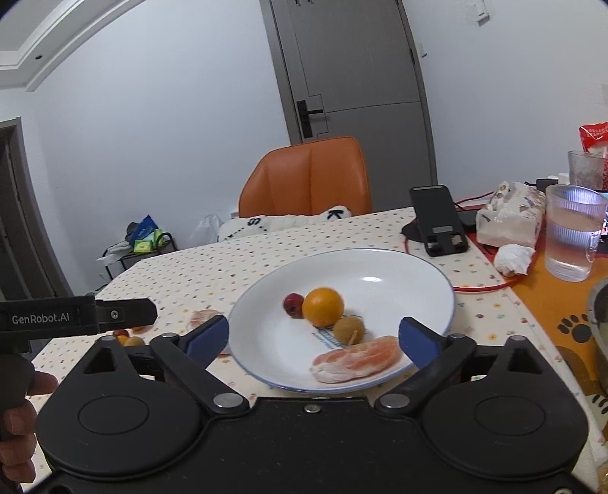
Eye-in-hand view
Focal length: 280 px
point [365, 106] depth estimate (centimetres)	155
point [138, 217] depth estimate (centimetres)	190
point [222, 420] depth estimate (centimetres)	5
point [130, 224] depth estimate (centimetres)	187
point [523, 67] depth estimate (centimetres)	57
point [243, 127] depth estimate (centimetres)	164
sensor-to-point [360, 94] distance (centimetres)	152
